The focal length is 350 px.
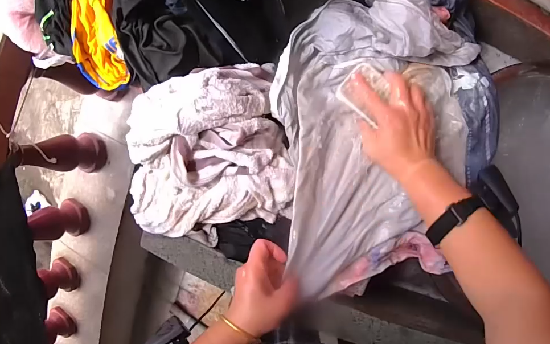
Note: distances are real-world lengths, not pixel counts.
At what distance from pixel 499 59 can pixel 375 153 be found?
36.5cm

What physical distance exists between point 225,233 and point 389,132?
0.26m

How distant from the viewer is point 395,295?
576mm

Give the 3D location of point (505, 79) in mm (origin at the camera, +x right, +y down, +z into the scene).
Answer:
(373, -150, 465)

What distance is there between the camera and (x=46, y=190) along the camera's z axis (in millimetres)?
4793

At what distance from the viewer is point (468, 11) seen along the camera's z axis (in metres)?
0.46

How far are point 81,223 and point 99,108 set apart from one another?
38.5 centimetres

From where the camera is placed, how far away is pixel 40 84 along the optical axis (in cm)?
461.1

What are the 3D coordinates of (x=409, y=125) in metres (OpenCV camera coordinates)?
(0.168, -0.058, 0.412)

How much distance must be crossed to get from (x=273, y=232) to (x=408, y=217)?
0.19 meters

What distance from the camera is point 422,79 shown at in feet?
1.49

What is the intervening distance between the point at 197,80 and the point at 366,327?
0.40 m

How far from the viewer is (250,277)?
411 mm

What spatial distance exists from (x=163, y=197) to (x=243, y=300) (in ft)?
0.56

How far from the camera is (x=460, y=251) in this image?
352mm

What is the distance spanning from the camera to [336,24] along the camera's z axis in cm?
43.4

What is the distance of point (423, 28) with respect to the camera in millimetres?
391

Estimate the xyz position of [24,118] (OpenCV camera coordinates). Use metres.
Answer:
(-4.200, -0.825, 4.678)
